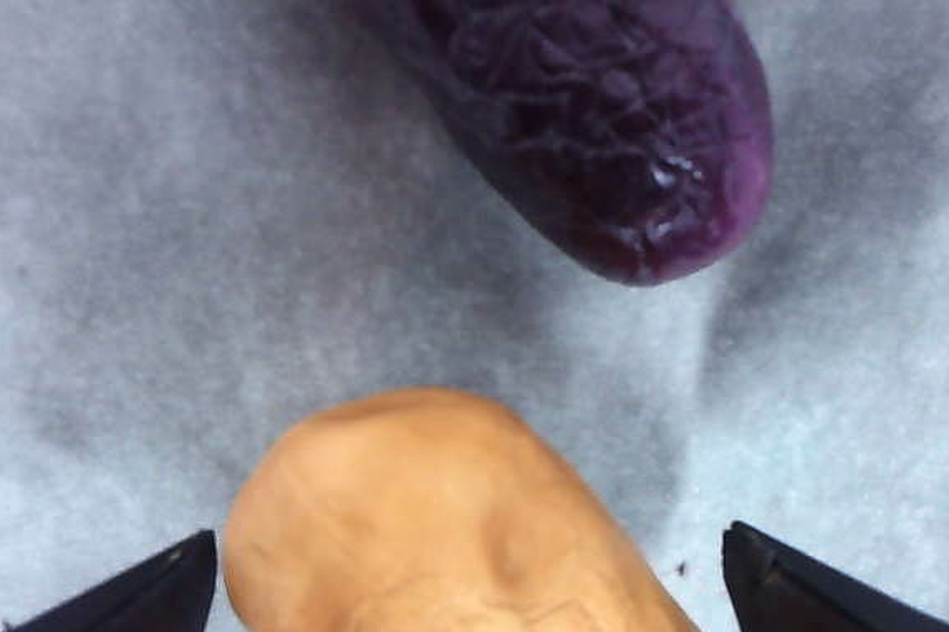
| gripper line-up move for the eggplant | Right 0.019 m and up 0.072 m. |
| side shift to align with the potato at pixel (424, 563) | Left 0.007 m. |
